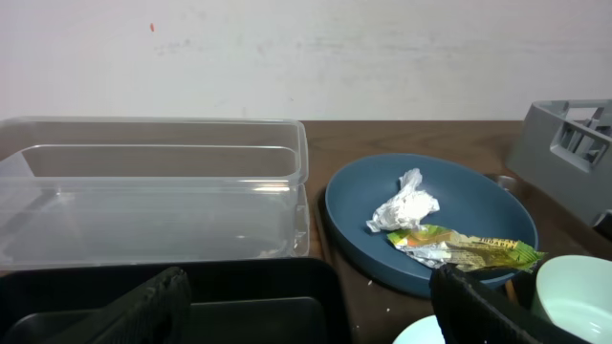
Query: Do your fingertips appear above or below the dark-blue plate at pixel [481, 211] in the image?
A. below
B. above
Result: A. below
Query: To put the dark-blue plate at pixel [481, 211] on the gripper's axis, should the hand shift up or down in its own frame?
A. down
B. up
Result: A. down
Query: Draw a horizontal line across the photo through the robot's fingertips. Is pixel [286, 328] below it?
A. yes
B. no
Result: A. yes
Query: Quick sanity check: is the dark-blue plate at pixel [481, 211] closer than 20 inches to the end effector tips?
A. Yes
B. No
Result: A. Yes
